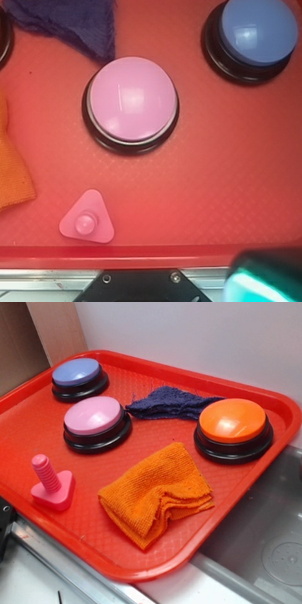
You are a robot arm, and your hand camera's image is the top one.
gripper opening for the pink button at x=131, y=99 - 77 mm
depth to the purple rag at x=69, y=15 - 275 mm
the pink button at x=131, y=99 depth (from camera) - 254 mm
